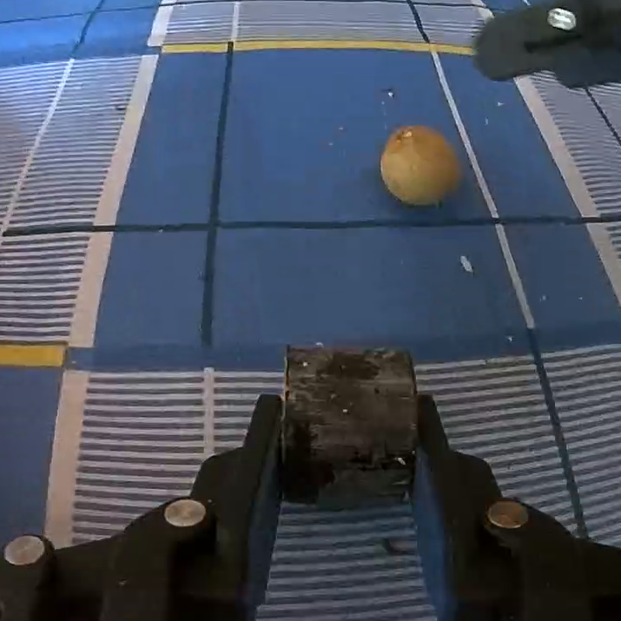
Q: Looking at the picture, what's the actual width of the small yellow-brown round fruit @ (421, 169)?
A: 2.7cm
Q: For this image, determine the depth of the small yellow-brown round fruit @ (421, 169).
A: 16.5cm
